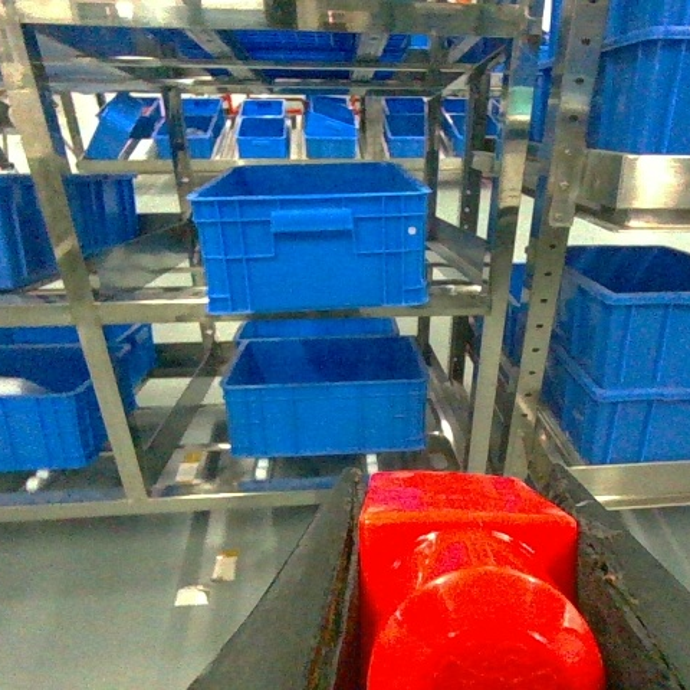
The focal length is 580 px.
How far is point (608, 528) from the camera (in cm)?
7.9
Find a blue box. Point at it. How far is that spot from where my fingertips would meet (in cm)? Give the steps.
Where the fingertips would meet: pixel (453, 489), depth ~ 10.1 cm
Blue box: pixel (296, 237), depth ~ 78.4 cm
Forward = object depth - fingertip depth = 78.4 - 10.1 = 68.3 cm
Right of the fingertips ~ -15.1 cm
Down from the fingertips ~ -18.7 cm
Total distance = sqrt(forward**2 + right**2 + down**2) = sqrt(68.3**2 + (-15.1)**2 + (-18.7)**2) = 72.4 cm
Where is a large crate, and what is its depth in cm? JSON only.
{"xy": [650, 316], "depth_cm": 94.7}
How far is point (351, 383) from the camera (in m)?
1.18
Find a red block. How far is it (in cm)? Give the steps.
Pixel: (466, 554)
Edges: (361, 580), (574, 580)
Size in pixels = 574 - 361 = 213 px
Actual size ~ 3.0 cm
Distance = focal length * actual size / size in pixels = 580 * 3.0 / 213 = 8.2 cm
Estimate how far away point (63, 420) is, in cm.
114.0
